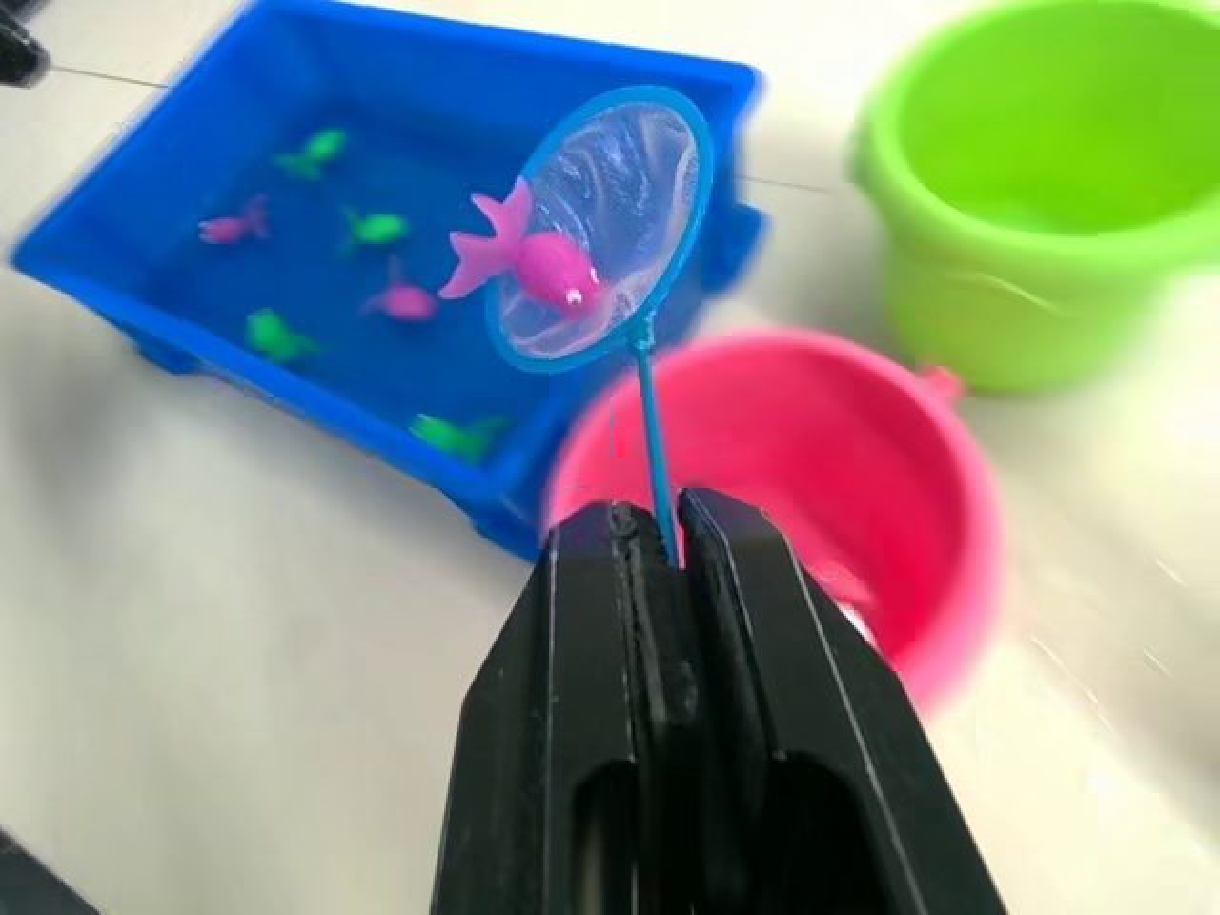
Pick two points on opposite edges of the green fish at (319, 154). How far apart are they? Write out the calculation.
Actual span ≈ 3.8 cm
Opposite edges: (290, 172), (345, 139)
Apparent span = √((345 - 290)² + (172 - 139)²) = 64 px
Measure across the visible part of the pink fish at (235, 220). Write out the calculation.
Actual span ≈ 3.4 cm
Opposite edges: (201, 225), (265, 216)
Apparent span = √((265 - 201)² + (225 - 216)²) = 65 px
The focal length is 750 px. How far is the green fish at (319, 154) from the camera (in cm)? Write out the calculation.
Depth = focal length · actual span / apparent span = 750 · 3.8 / 64 = 44.5 cm
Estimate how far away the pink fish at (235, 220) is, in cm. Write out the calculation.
Depth = focal length · actual span / apparent span = 750 · 3.4 / 65 = 39.2 cm
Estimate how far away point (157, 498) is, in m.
0.361
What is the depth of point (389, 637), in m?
0.299
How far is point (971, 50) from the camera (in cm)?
25.2
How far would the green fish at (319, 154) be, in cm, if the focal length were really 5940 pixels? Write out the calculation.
Depth = focal length · actual span / apparent span = 5940 · 3.8 / 64 = 352.7 cm
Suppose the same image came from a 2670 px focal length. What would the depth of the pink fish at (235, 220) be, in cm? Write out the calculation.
Depth = focal length · actual span / apparent span = 2670 · 3.4 / 65 = 139.7 cm
